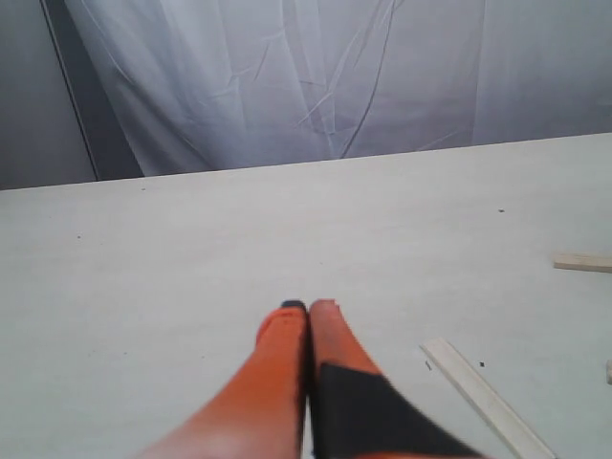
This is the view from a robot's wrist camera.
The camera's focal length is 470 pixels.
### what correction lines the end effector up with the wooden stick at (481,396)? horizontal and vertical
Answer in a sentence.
Correction is 12.0 centimeters right and 16.5 centimeters down.

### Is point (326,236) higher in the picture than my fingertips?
Yes.

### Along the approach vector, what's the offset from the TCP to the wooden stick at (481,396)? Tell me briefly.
16.1 centimeters or so.

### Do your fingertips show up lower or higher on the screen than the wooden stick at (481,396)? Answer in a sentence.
In the picture, the fingertips appear higher than the wooden stick at (481,396).

